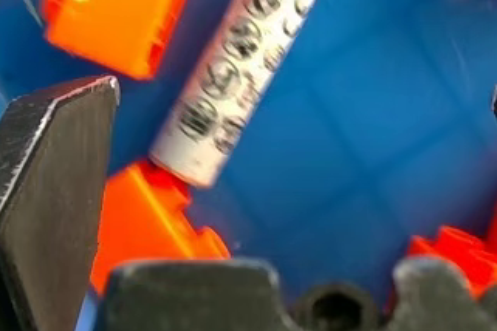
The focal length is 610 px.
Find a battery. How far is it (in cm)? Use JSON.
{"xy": [239, 67], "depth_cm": 13.0}
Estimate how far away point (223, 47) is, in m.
0.131
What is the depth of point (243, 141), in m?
0.141
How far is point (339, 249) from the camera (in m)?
0.143
